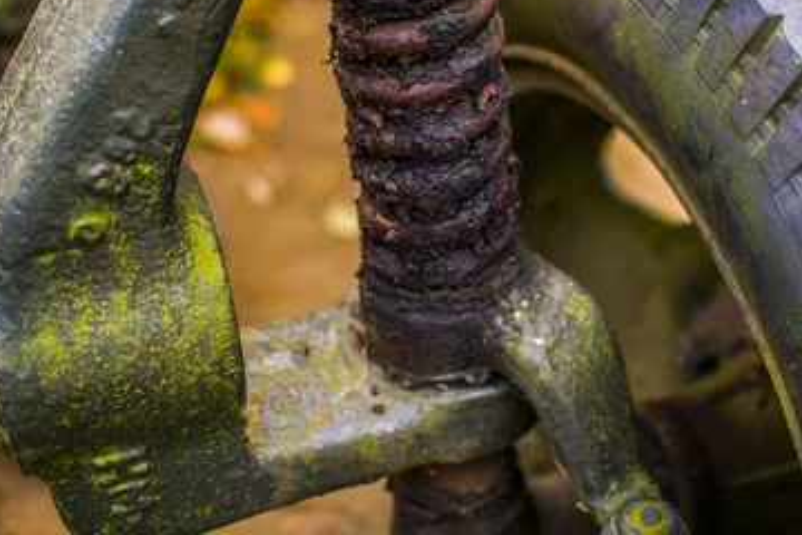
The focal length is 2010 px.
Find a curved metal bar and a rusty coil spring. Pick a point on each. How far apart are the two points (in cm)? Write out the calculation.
Curved metal bar: at (573, 386), depth ≈ 96.8 cm
Rusty coil spring: at (424, 103), depth ≈ 92.5 cm
Difference in the image plane ≈ 15.4 cm
Depth difference = 96.8 − 92.5 = 4.3 cm
Straight-line distance = √(difference in the image plane² + depth difference²) = √(15.4² + 4.3²) = 16.0 cm
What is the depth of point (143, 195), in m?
0.90
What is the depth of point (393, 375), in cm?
101.0
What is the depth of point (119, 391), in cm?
91.4
